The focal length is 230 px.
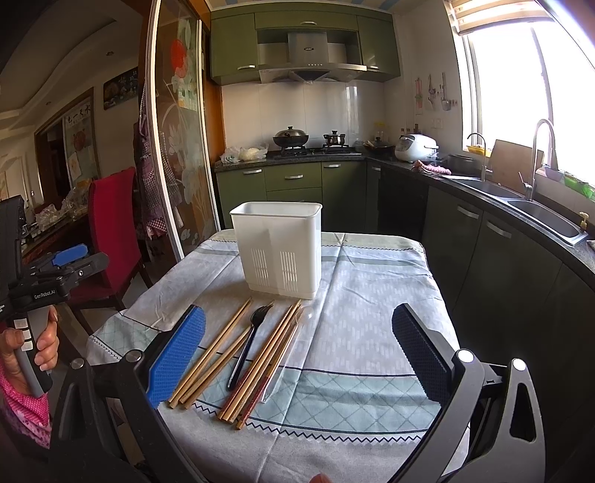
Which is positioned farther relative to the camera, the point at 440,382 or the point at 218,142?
the point at 218,142

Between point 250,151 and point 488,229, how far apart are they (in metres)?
1.852

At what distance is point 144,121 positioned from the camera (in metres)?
0.964

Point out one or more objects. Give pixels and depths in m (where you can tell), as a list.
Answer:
- black plastic fork (247,344): 0.313 m
- white slotted utensil holder (280,249): 0.360 m
- clear plastic utensil (285,357)

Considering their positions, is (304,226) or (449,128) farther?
(449,128)

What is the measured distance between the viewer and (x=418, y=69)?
53.49 inches

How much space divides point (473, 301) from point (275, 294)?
33.78 inches

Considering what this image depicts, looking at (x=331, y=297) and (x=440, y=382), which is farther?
(x=331, y=297)

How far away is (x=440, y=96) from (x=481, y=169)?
716mm

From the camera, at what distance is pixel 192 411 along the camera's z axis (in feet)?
0.683

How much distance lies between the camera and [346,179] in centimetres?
185.0

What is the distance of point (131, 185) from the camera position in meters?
1.022

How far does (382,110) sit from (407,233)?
1610mm

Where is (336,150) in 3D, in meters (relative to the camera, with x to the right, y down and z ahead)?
(0.371, -0.851, 1.918)

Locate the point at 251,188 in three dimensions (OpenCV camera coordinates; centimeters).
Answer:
(-36.1, -47.1, 182.7)

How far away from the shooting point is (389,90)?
1.865 meters

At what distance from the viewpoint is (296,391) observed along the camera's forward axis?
24.0cm

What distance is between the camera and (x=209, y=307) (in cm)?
38.9
